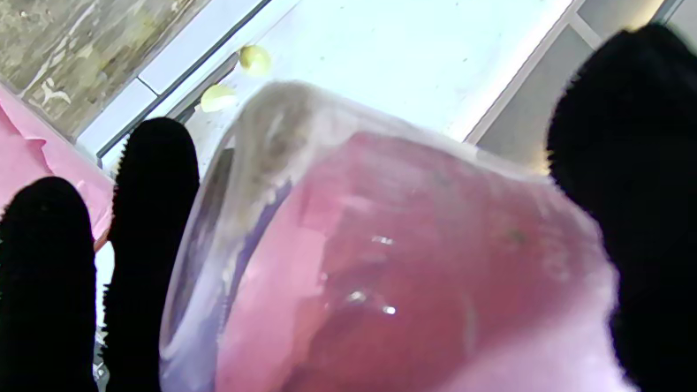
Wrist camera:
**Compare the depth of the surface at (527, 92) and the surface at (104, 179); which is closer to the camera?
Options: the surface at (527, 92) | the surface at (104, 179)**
the surface at (104, 179)

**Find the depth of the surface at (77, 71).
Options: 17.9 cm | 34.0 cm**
34.0 cm

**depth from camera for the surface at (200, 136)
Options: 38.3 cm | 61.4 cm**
61.4 cm

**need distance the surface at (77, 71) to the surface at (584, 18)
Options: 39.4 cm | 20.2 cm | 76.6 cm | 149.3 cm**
76.6 cm

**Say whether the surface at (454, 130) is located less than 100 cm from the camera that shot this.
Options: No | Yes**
Yes

